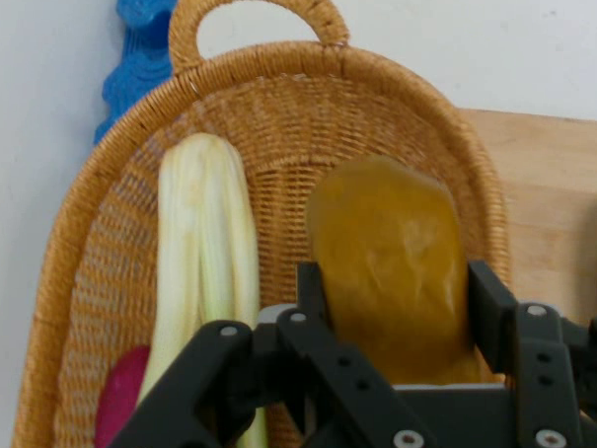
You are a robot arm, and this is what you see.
Compared with the point at (493, 251), is the point at (434, 138) farther from the camera? True or false?
true

Compared with the point at (503, 55), is the point at (343, 365) farther from the camera? True or false?
false

Compared with the point at (43, 210), is the point at (186, 43) farther from the camera? True or false?
false

Is the point at (16, 438) nearer than 0.6m to the camera or not? True or false?
true

